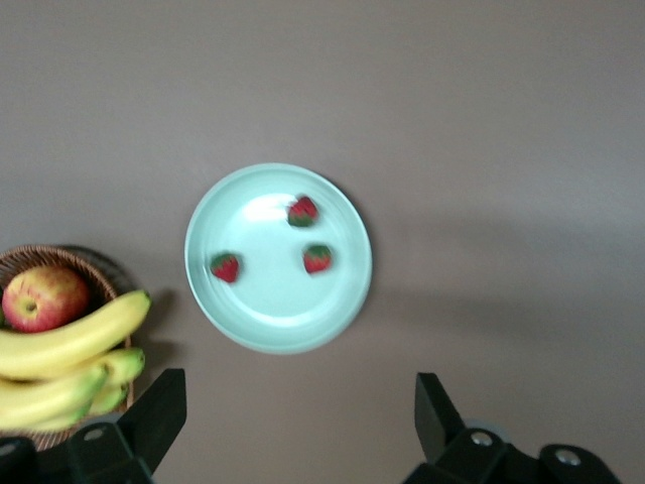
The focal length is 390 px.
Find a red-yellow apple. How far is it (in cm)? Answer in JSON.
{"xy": [42, 298], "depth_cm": 39.4}
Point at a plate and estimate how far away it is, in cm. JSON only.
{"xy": [273, 291], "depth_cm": 43.4}
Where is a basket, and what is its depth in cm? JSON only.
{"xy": [40, 256], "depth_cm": 43.1}
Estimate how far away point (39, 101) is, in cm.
44.2
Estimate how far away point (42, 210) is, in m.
0.46
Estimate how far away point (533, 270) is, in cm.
40.5
